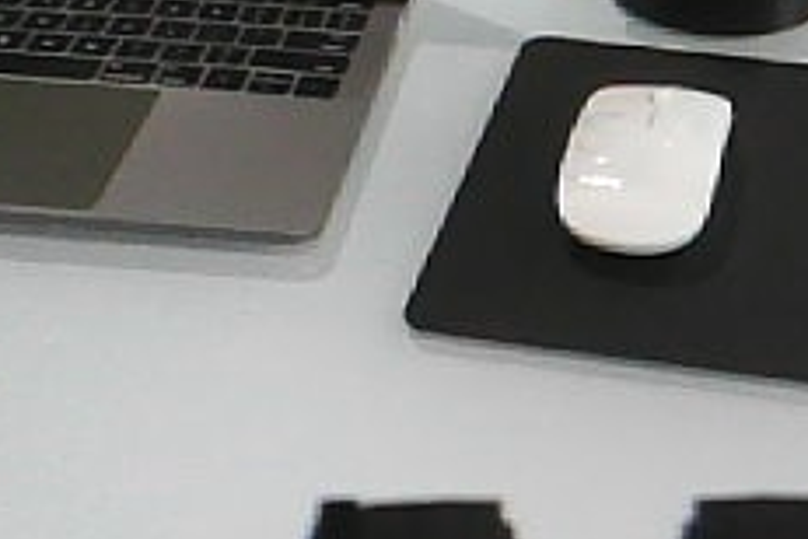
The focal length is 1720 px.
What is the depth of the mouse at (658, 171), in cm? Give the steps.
Actual span: about 5.8 cm
Edge pixels: (565, 148), (714, 185)
Span in the image = sqrt((714 - 565)^2 + (185 - 148)^2) = 154 px
Distance = focal length * actual span / span in the image = 1720 * 5.8 / 154 = 64.8 cm
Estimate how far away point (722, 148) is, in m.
0.648
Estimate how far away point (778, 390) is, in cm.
57.0
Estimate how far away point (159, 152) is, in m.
0.666
